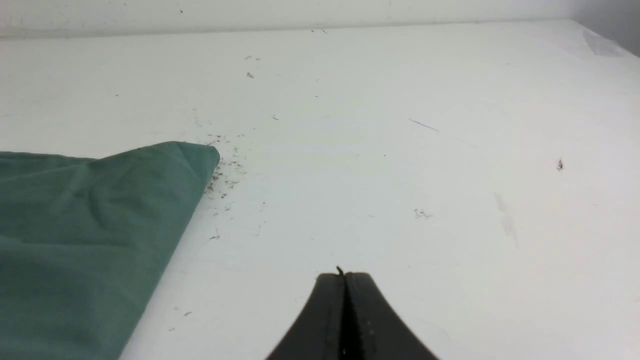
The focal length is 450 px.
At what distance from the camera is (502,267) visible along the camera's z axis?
0.310 metres

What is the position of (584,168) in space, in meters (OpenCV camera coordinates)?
(0.227, -0.017, 0.406)

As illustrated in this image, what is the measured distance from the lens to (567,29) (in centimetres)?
73.1

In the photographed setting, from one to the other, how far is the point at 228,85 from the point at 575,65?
0.458 metres

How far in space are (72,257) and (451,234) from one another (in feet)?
0.833

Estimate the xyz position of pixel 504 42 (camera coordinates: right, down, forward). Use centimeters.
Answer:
(26.2, -21.8, 68.3)

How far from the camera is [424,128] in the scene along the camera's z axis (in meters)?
0.466

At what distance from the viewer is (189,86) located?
555mm

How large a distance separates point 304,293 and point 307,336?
21.4 cm

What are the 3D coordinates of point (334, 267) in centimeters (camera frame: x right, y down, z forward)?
(0.3, 5.5, 31.1)

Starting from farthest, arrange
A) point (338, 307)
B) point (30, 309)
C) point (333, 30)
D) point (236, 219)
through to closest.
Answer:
point (333, 30)
point (236, 219)
point (30, 309)
point (338, 307)

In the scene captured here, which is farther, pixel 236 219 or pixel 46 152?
pixel 46 152

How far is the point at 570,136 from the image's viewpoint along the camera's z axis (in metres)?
0.453

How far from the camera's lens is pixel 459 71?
59.4 cm

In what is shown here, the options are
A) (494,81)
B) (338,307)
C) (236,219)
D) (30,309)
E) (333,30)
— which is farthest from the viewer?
(333,30)

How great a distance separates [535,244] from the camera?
0.329 metres

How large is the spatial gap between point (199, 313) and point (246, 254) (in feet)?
0.182

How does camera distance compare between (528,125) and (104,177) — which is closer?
(104,177)

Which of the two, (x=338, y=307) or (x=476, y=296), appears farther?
(x=476, y=296)

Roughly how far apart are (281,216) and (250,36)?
0.448 m

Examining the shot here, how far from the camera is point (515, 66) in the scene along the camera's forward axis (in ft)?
1.992

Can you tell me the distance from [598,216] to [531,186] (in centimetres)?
5.5

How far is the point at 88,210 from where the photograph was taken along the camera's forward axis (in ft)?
1.055
